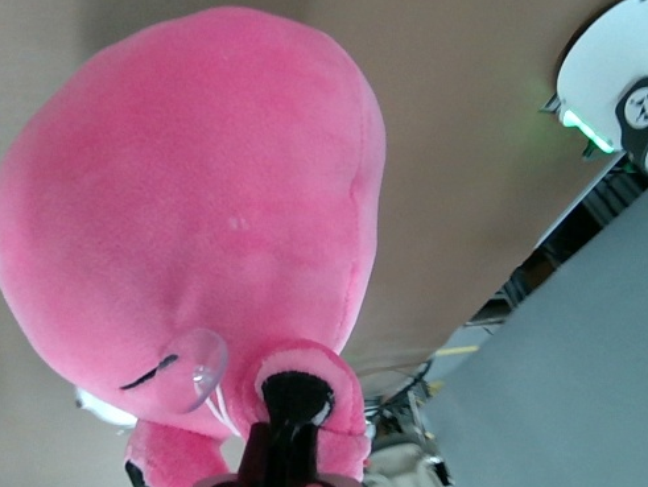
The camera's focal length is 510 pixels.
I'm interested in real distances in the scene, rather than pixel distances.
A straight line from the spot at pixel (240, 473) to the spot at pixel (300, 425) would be 1.0 inches long.
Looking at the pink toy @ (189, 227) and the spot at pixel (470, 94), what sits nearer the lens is the pink toy @ (189, 227).
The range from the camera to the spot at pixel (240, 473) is 5.0 inches.
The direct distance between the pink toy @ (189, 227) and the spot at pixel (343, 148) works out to 2.8 inches.
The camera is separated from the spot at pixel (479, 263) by 35.5 inches.
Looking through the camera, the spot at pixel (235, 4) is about 16.9 inches away.
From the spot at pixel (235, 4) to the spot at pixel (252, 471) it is 15.8 inches.
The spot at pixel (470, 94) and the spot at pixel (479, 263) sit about 15.3 inches from each other.
